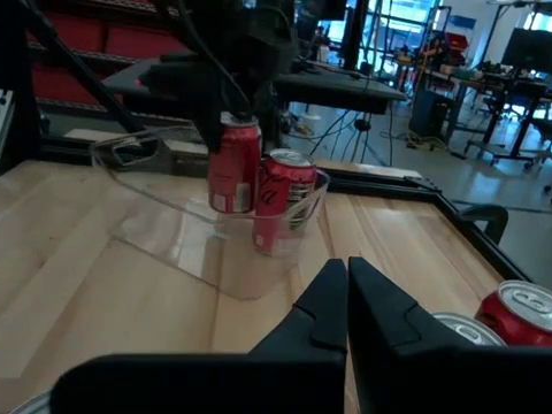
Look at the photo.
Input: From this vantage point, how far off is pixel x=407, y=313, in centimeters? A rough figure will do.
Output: 7 centimeters
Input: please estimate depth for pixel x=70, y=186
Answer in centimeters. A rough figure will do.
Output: 57 centimeters
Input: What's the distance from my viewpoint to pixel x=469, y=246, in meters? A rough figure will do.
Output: 0.57 meters
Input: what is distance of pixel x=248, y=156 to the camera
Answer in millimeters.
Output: 436 millimeters
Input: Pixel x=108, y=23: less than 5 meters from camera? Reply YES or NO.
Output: YES
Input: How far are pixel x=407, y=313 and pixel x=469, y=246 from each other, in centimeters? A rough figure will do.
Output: 58 centimeters
